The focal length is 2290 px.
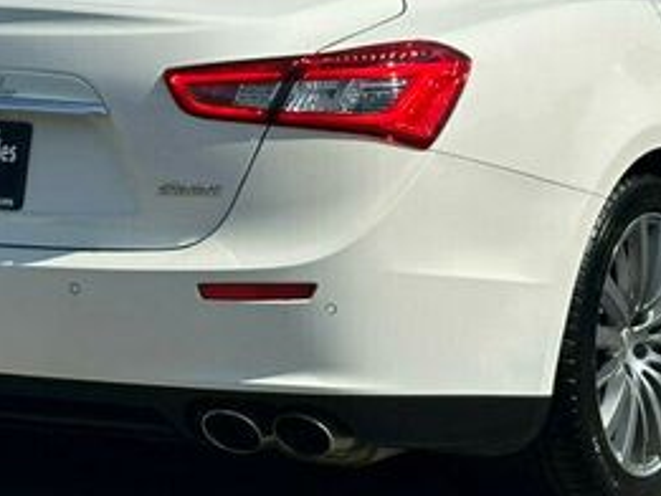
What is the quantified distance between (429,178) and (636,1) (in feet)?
3.01

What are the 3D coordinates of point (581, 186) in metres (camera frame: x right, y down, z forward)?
(0.51, -0.13, 4.63)

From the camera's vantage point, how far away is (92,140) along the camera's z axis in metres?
4.40

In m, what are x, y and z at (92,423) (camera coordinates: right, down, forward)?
(-0.46, 0.34, 4.47)

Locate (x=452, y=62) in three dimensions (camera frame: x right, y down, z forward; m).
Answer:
(0.23, -0.36, 4.42)

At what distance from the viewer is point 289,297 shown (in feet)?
14.0

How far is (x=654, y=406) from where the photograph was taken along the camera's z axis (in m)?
5.00

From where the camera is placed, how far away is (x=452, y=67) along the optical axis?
4.42m

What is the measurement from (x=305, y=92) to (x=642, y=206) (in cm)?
93

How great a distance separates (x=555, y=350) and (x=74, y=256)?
98cm

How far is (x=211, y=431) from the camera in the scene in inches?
174

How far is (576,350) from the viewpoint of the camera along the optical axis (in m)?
4.66

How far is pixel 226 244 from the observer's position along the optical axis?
431 cm

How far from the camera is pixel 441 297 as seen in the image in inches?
173

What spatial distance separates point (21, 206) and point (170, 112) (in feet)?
1.19

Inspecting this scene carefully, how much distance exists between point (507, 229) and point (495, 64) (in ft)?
1.07

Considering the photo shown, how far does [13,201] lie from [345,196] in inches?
26.0

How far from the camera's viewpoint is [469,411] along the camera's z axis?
447cm
